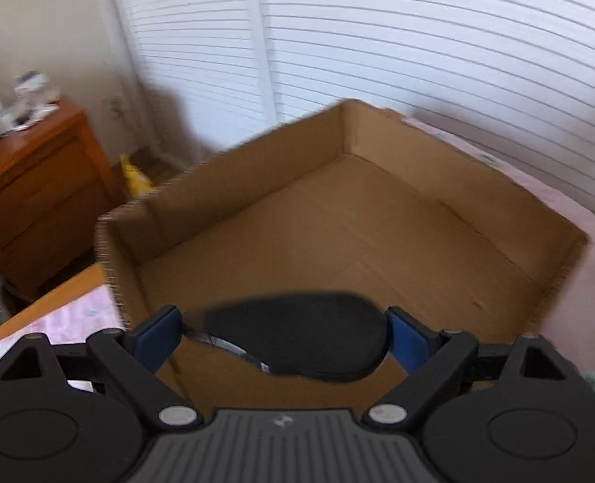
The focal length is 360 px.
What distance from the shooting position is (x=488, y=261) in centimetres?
24.1

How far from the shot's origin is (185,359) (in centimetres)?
21.7

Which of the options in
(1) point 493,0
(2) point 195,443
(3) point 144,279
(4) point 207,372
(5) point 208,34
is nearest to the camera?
(2) point 195,443

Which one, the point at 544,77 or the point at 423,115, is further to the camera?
the point at 423,115

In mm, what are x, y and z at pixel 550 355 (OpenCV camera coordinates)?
(69, 32, 76)

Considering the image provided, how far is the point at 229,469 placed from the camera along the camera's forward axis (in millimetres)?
44

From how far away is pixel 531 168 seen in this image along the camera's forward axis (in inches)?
17.15

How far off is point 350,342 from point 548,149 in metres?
0.459

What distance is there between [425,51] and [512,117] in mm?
158

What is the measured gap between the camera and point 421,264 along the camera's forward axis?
250 millimetres

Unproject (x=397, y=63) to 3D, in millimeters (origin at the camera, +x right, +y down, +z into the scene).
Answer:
(158, -274, 491)

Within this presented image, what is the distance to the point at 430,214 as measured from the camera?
0.281m

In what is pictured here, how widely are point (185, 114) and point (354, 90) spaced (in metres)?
0.757

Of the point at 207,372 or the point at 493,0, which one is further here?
the point at 493,0

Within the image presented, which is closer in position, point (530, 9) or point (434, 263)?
point (434, 263)

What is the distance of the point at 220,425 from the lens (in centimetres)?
5.4

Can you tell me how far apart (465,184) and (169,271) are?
24.3 cm

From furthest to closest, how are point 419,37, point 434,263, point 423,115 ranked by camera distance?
1. point 423,115
2. point 419,37
3. point 434,263

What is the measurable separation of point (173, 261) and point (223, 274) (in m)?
0.048

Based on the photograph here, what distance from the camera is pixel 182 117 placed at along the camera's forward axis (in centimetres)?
117.7

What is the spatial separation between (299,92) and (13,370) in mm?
704

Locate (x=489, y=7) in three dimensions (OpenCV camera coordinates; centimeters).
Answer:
(25.0, -29.3, 33.3)

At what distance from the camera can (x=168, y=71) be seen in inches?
41.03
